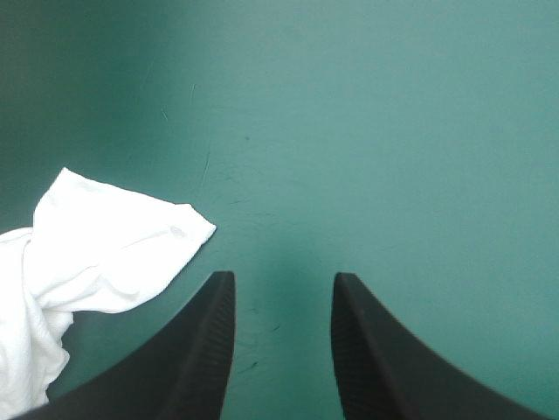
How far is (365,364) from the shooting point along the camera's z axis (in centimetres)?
8.3

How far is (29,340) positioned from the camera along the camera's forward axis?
0.341m

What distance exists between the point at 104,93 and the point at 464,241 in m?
0.327

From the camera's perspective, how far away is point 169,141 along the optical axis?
1.210ft

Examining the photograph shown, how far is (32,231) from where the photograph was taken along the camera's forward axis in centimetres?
35.2

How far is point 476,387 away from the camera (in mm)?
69

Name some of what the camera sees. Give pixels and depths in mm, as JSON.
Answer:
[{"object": "T-shirt", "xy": [96, 253], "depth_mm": 349}]

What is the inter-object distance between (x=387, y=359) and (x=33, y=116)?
38.9cm

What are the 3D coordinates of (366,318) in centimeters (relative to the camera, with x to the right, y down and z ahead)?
(1.9, 2.7, 9.2)

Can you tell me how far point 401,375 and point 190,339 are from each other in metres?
0.039

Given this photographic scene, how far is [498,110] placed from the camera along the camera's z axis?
36.4 cm

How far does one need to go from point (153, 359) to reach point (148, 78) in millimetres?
341

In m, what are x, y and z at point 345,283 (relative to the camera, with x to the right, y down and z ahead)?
(0.017, 0.024, 0.110)

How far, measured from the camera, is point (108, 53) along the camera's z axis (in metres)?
0.384

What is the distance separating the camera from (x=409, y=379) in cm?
7.1
